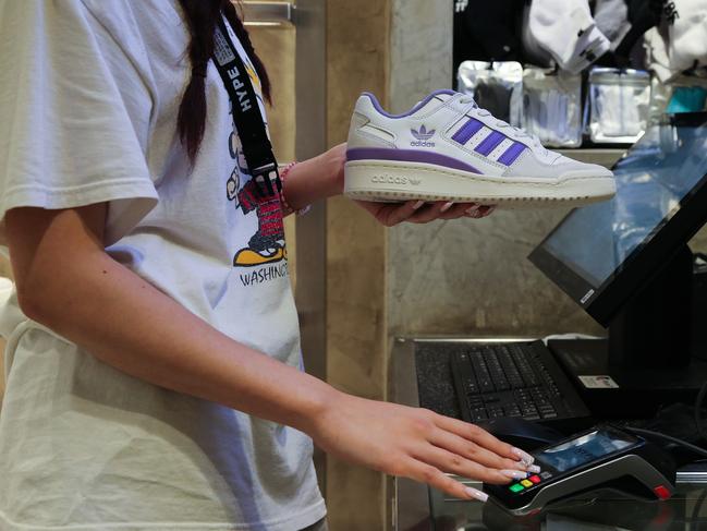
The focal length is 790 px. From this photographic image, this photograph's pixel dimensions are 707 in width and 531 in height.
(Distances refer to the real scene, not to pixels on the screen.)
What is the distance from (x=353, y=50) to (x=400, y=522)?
1339 mm

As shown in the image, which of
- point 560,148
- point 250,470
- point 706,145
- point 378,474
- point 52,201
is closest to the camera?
point 52,201

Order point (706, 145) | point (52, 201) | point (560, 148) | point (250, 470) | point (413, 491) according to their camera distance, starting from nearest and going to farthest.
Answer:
point (52, 201)
point (250, 470)
point (413, 491)
point (706, 145)
point (560, 148)

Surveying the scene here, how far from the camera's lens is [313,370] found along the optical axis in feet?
7.06

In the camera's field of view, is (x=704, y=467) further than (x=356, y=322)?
No

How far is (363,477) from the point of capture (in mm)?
2143

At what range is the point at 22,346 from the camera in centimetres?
68

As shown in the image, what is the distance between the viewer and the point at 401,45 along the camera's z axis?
5.23 ft

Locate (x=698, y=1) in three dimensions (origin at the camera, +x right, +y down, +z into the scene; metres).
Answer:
(0.80, -0.61, 1.85)

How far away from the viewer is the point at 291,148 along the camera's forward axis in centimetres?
219

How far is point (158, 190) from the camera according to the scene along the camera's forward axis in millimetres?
655

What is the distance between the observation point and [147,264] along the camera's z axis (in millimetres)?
641

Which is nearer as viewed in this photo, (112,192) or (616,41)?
(112,192)

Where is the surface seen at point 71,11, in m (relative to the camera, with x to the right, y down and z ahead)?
(-0.20, -0.18, 0.55)

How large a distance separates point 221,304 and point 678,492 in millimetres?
526

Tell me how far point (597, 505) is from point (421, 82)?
3.31 feet

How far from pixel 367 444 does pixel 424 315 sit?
1119 millimetres

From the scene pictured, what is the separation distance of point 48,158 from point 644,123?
1593 millimetres

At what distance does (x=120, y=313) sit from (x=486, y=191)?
0.43 m

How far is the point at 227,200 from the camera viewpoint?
70 cm

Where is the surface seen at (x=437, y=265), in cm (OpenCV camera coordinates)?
(17, 0, 164)

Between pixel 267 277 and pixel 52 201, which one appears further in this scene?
pixel 267 277

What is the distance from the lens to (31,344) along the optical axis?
675mm
